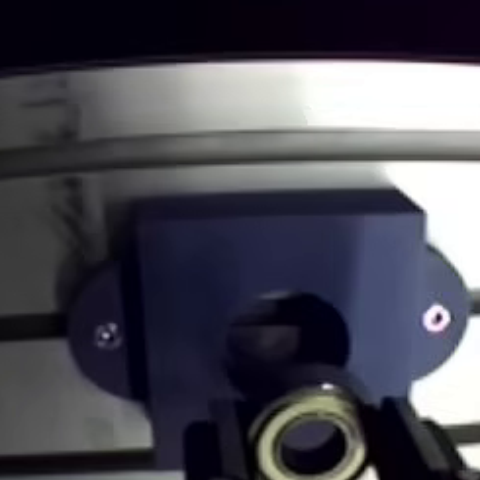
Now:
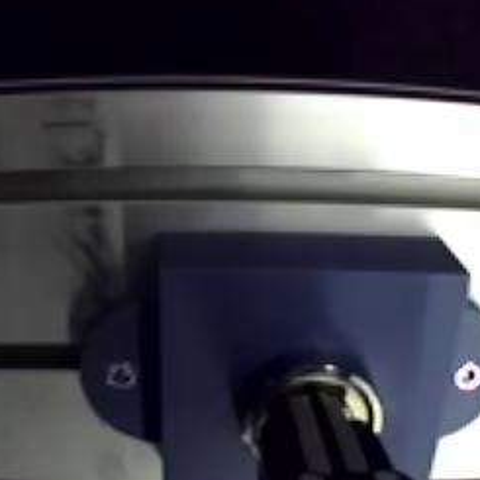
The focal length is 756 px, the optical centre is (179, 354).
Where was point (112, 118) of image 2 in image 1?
[85, 95]
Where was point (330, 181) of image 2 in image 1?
[291, 142]
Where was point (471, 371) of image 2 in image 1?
[438, 313]
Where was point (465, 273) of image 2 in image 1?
[421, 213]
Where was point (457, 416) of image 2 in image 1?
[429, 359]
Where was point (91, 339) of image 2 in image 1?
[76, 305]
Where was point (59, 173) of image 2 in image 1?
[38, 150]
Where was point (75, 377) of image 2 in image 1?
[63, 343]
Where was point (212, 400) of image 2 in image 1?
[194, 351]
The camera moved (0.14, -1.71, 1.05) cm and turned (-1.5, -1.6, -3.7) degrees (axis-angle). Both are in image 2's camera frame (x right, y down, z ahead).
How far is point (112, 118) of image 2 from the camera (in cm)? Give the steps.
Same point in image 1: (85, 95)
Lens distortion: too large to triangulate
Depth ≈ 17.6 cm
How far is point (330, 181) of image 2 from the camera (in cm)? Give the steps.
Same point in image 1: (291, 142)
Lens distortion: too large to triangulate
Depth ≈ 18.8 cm
